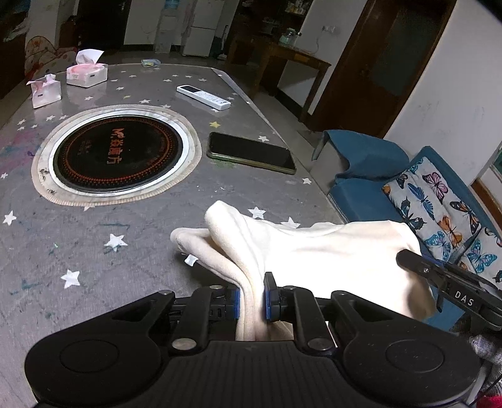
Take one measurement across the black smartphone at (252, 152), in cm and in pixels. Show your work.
Real size: about 16.5 cm
Edge pixels: (207, 143), (294, 161)
Size in pixels = sqrt((294 - 207)^2 + (161 - 143)^2) = 89 px
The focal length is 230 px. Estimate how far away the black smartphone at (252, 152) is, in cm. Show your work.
Depth = focal length * real size / size in pixels = 230 * 16.5 / 89 = 42.6 cm
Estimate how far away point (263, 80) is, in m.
2.884
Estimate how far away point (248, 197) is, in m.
0.342
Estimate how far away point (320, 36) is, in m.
1.881
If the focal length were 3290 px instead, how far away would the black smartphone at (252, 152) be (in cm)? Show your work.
Depth = focal length * real size / size in pixels = 3290 * 16.5 / 89 = 609.9 cm
